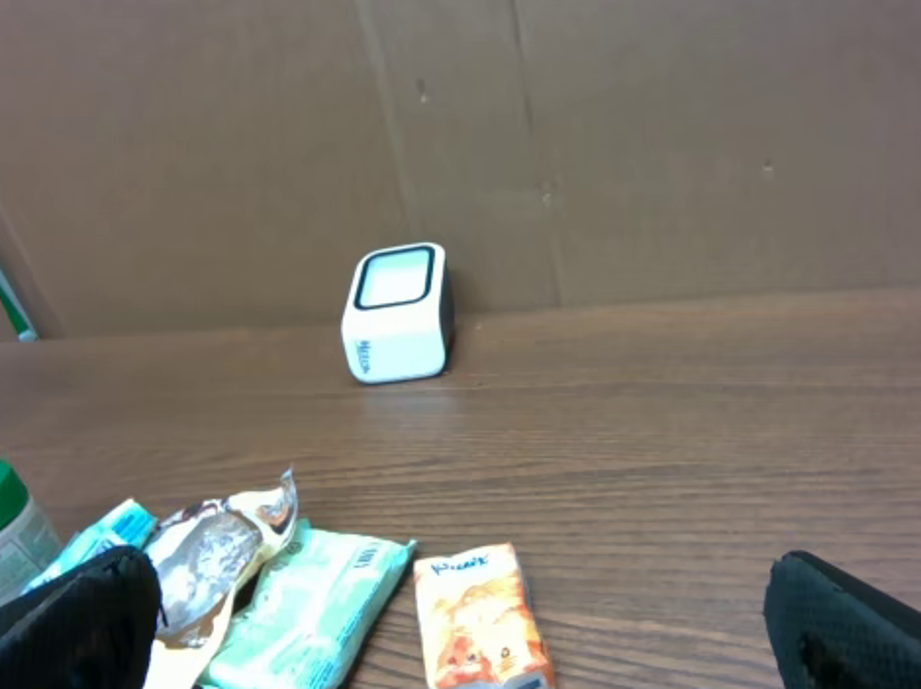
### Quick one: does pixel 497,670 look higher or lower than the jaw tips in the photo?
Lower.

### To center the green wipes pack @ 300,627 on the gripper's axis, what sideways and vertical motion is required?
3.2 in to the left, 6.9 in down.

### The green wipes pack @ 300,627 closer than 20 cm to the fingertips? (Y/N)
N.

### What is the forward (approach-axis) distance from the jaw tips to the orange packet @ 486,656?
Approximately 4.5 in.

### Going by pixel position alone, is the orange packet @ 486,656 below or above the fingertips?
Below.

